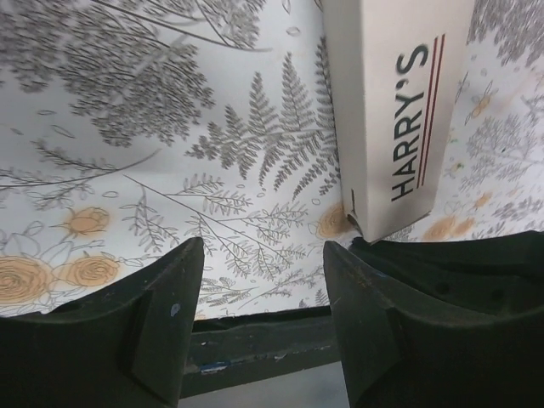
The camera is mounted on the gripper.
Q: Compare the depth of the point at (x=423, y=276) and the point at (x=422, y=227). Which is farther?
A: That's the point at (x=422, y=227).
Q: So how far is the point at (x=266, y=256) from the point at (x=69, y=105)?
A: Best guess: 16.4 cm.
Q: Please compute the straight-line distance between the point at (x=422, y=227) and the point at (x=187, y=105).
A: About 26.5 cm apart.
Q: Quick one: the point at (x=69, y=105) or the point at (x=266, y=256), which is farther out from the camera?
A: The point at (x=266, y=256) lies farther out.
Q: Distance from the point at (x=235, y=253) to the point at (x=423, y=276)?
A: Somewhere around 12.6 cm.
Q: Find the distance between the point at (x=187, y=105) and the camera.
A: Around 15.7 cm.
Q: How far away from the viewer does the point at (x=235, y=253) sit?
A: Close to 23.9 cm.
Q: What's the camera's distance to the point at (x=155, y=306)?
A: It's roughly 9.0 cm from the lens.
